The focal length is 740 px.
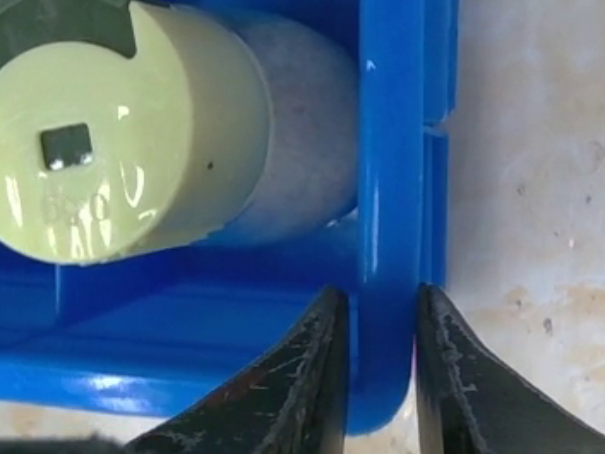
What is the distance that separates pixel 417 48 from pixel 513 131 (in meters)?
0.085

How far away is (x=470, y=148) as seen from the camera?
214 mm

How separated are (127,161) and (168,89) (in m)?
0.013

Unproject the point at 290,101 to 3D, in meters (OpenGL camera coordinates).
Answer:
(-0.002, 0.026, -0.158)

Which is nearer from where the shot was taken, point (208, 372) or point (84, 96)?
point (84, 96)

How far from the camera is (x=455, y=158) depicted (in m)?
0.216

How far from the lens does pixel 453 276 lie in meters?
0.220

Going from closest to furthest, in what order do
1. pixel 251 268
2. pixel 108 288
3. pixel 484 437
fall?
pixel 484 437 < pixel 108 288 < pixel 251 268

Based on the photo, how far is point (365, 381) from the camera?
144 millimetres

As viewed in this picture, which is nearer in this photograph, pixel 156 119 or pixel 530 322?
pixel 156 119

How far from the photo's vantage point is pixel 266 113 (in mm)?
145

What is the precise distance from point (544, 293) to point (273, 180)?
0.097 m

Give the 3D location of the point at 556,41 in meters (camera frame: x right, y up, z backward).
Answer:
(0.072, 0.053, -0.203)

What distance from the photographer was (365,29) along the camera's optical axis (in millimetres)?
137

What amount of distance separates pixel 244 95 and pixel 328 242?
89 millimetres

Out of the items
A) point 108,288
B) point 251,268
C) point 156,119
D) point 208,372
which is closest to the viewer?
point 156,119

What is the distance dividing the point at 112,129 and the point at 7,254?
0.469ft

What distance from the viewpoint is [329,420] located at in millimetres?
109

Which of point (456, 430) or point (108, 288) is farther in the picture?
point (108, 288)

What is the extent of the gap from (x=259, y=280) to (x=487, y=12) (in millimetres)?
103

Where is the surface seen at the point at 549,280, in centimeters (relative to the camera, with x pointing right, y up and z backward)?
(7.3, -1.6, -21.1)

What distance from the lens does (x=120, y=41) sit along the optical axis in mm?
126

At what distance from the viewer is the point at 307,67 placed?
0.165 metres
